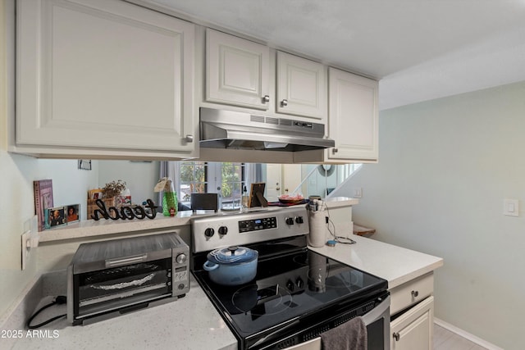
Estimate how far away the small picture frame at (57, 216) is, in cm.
109.9
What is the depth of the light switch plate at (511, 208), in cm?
191.4
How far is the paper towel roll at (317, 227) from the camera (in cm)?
167.2
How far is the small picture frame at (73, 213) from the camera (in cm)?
118.8
